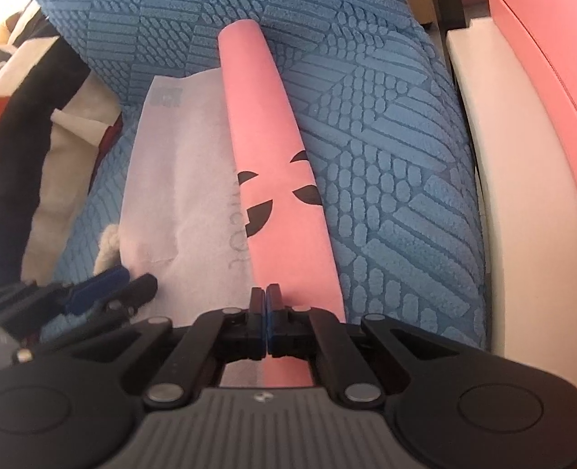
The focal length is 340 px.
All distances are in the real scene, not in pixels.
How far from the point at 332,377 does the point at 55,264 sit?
1.233 ft

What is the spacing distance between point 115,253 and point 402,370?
24.9 cm

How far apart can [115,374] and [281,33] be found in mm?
286

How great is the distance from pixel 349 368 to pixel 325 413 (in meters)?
0.016

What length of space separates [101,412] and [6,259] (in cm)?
34.4

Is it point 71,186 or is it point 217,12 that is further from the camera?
point 71,186

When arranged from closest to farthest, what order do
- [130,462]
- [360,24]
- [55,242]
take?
1. [130,462]
2. [360,24]
3. [55,242]

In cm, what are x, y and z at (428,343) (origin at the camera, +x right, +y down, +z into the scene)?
(3.6, 2.8, 7.8)

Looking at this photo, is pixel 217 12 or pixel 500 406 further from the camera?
pixel 217 12

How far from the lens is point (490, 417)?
46 millimetres

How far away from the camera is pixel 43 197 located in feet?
1.035

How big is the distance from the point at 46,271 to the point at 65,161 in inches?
5.47

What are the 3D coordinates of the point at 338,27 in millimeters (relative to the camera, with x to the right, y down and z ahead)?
(43, -164, 232)

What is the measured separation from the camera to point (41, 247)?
1.007ft

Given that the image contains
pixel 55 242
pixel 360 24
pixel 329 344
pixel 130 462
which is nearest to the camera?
pixel 130 462

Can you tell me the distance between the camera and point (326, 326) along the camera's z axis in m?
0.091

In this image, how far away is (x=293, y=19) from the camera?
0.797ft

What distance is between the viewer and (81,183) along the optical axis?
36.6 cm

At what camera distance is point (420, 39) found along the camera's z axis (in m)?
0.208

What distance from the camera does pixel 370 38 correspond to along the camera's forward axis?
0.221 metres

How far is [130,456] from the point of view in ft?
0.126

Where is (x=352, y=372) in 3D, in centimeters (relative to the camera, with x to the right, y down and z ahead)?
(1.4, 2.8, 6.5)

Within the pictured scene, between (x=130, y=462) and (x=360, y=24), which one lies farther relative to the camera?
(x=360, y=24)
